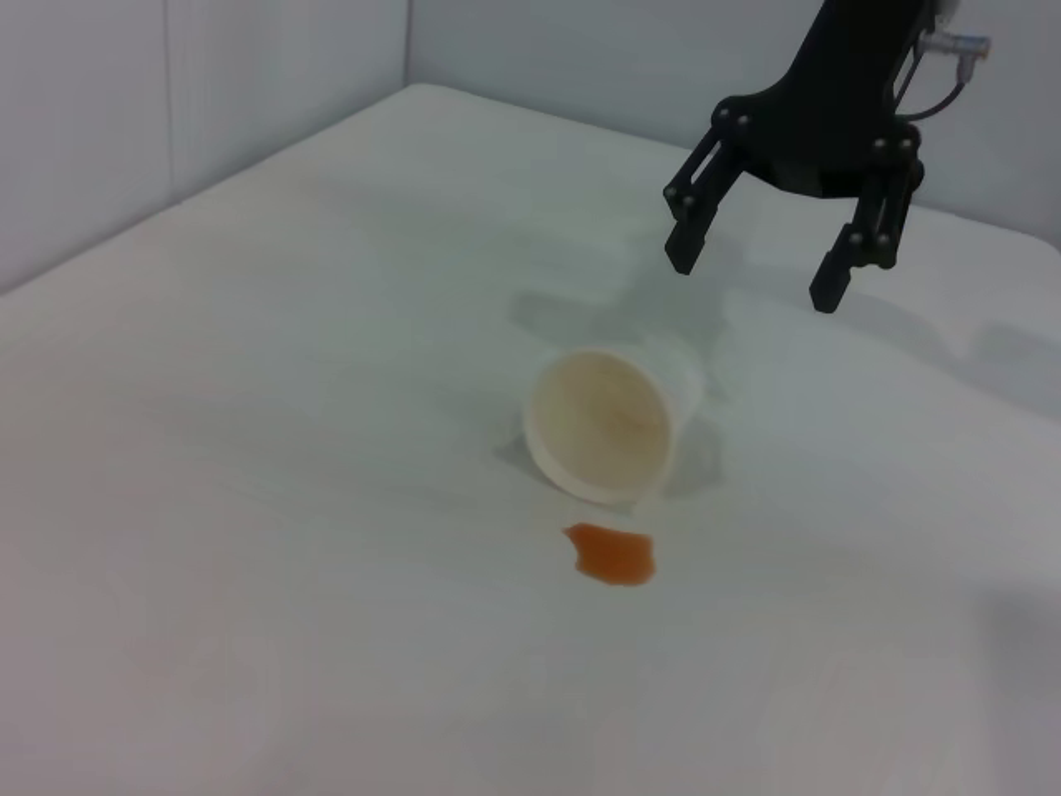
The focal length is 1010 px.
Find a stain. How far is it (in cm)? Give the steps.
Position in the image: (615, 556)
Opposite edges: (575, 549), (653, 565)
Size in the image = sqrt((653 - 575)**2 + (565 - 549)**2) = 80 px
Physical size ~ 3.3 cm
Depth = focal length * physical size / size in the image = 1010 * 3.3 / 80 = 41.7 cm
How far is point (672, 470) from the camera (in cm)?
48.8
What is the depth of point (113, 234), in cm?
60.2
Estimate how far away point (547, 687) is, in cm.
36.1
